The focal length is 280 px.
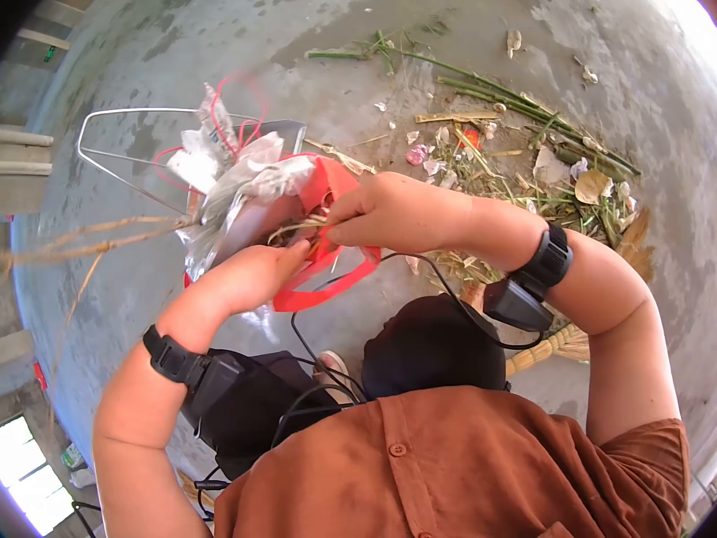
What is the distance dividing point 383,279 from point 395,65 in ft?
1.96

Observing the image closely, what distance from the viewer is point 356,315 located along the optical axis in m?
0.73

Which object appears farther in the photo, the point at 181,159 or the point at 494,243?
the point at 181,159

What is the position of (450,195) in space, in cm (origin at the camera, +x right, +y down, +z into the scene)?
(7.4, -5.9, 20.7)

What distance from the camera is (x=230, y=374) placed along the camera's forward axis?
224 mm

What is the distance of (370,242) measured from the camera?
0.23 m

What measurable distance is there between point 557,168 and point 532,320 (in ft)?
1.99

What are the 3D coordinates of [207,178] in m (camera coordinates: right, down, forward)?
(-0.174, -0.102, 0.269)

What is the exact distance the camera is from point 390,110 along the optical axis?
0.64 m

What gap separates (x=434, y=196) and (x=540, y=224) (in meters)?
0.10

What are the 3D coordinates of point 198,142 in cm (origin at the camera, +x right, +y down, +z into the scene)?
(-21.0, -16.3, 28.6)

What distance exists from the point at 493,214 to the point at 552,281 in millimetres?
78

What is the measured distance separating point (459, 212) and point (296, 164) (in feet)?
0.63

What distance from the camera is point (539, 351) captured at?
23.52 inches

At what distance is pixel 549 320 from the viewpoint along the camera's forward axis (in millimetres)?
202

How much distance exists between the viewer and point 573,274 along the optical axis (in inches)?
7.06

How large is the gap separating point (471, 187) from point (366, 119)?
12.70 inches

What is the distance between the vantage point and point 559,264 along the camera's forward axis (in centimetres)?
18.1

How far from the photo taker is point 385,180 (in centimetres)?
21.9
